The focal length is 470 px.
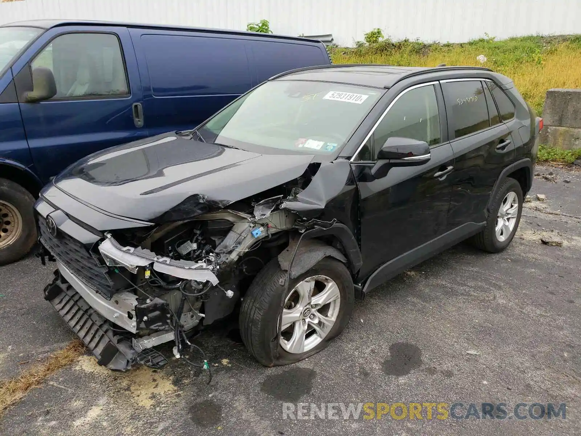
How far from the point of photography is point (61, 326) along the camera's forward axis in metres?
3.36

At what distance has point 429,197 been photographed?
11.8 ft

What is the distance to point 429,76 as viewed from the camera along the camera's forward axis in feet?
12.3

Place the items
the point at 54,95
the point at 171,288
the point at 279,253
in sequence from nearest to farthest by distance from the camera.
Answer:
the point at 171,288 < the point at 279,253 < the point at 54,95

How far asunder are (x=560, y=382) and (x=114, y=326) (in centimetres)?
278

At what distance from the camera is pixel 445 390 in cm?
285

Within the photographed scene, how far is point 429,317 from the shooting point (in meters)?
3.66

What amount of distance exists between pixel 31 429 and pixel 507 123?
444cm

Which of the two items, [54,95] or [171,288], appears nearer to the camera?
[171,288]

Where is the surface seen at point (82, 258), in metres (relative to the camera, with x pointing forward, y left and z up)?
(2.59, 1.15, -0.23)

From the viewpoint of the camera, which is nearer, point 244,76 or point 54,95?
point 54,95

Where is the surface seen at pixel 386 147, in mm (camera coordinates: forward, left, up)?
(3082, -633, 466)

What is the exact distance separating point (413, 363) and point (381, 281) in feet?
2.08

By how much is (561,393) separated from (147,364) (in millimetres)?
2465

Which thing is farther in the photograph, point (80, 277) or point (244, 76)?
point (244, 76)

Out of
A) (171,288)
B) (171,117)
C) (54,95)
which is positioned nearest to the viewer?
(171,288)

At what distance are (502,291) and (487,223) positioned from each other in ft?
2.32

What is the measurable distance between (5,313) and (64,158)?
1.48 meters

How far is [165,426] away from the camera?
2.51 m

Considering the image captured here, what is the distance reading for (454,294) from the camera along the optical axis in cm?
404

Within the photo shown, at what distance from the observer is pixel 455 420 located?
262cm

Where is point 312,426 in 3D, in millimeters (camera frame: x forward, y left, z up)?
(2551, -122, -1136)

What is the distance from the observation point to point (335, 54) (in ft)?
44.3
